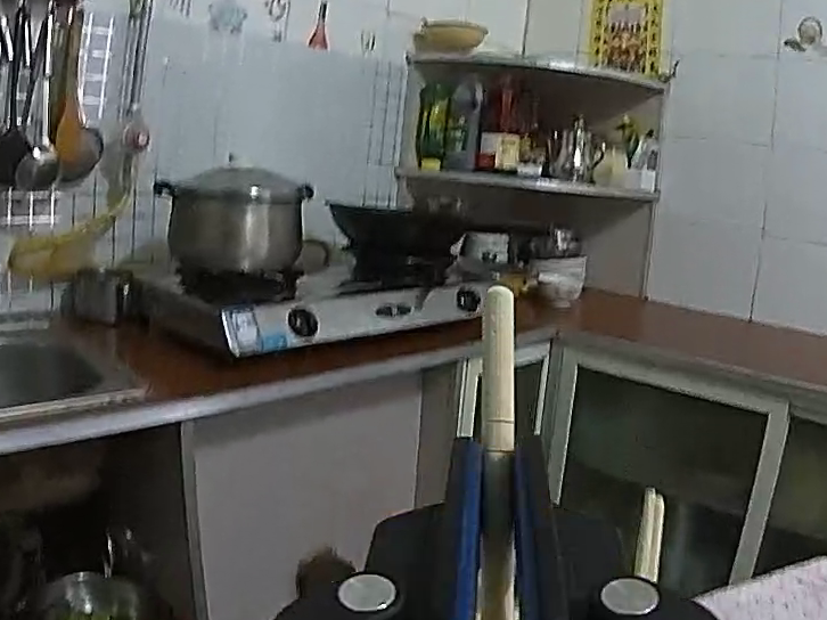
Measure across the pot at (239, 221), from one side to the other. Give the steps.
Real span: about 18.0 cm
Edge pixels: (233, 166), (233, 274)
Span in the image = 274 - 166 = 108 px
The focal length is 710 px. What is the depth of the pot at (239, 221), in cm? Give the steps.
Depth = focal length * real span / span in the image = 710 * 18.0 / 108 = 118.3 cm
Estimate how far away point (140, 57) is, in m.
1.227
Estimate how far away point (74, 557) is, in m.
1.066
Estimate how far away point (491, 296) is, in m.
0.149
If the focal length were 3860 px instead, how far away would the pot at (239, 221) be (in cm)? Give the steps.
Depth = focal length * real span / span in the image = 3860 * 18.0 / 108 = 643.3 cm
